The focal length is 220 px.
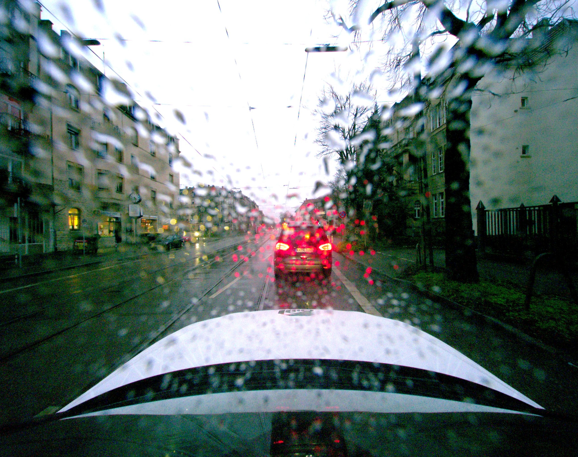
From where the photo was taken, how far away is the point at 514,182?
56.6 feet

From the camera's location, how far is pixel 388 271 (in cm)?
770

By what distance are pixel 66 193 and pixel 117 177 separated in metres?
4.99

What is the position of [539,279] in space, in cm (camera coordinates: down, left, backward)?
(130, -623, -546)

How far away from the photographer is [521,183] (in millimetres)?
17299

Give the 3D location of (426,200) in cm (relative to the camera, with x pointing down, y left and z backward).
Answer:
(-81, -403, -656)

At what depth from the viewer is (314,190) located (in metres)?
35.0

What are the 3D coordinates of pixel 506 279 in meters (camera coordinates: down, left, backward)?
(1.19, -4.99, -5.05)

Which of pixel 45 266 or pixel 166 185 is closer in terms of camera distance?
pixel 45 266

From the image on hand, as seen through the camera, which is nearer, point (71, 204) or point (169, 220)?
point (71, 204)

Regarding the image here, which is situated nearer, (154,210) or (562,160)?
(562,160)

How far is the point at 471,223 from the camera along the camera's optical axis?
5.42 meters

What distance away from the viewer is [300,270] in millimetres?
6129

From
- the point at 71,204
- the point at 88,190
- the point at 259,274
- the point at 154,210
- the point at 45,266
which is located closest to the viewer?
the point at 259,274

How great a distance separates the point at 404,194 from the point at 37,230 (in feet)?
101

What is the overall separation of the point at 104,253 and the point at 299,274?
17915 mm

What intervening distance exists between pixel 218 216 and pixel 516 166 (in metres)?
54.4

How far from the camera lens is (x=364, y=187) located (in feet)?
68.3

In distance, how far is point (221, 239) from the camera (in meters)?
52.0

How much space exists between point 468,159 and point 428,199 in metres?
1.42

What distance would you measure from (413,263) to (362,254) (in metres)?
4.15

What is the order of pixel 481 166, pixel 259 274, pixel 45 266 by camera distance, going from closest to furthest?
pixel 259 274, pixel 45 266, pixel 481 166

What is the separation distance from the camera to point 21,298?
9907 mm
